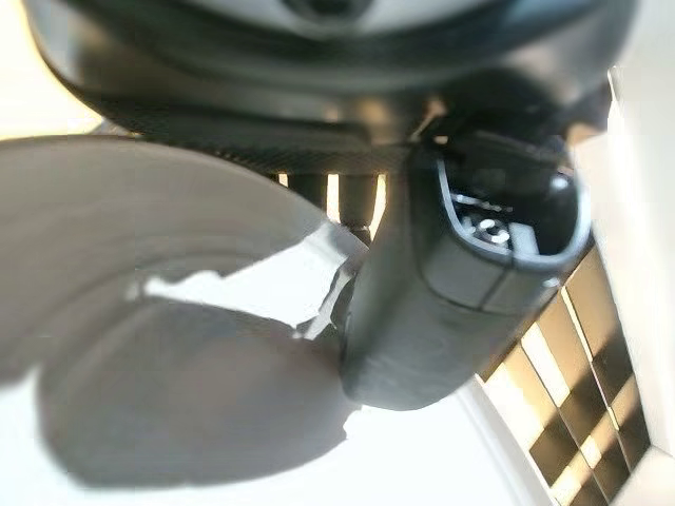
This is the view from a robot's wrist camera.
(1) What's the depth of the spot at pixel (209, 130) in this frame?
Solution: 6.1 centimetres.
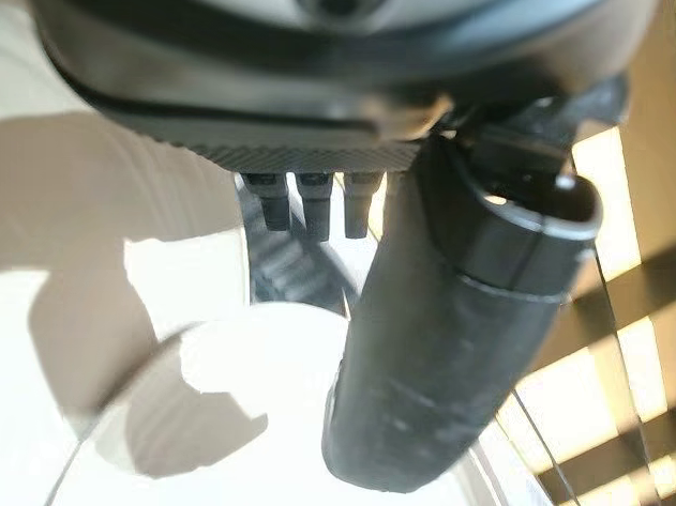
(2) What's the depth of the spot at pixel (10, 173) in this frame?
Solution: 10.5 centimetres.
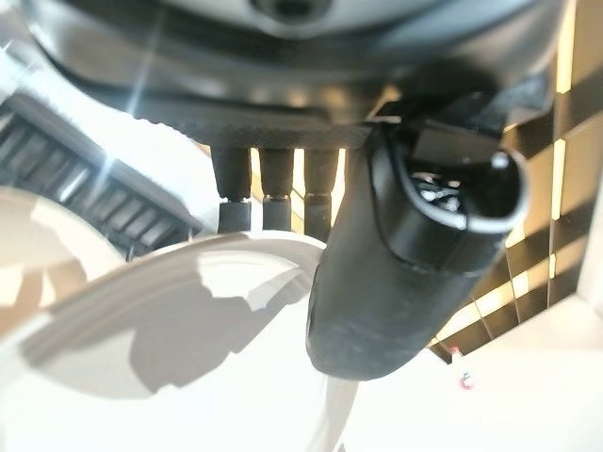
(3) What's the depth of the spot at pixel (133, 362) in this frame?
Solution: 11.2 centimetres.
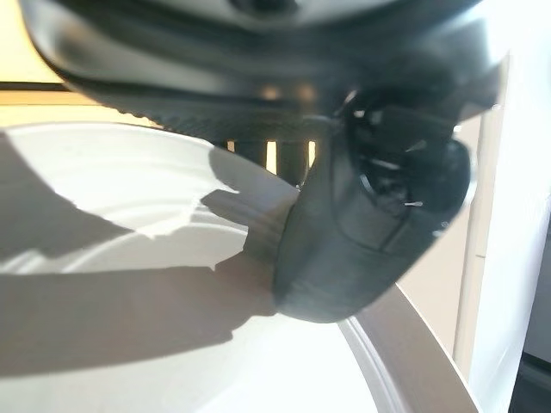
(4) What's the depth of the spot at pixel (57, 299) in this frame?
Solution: 8.8 centimetres.
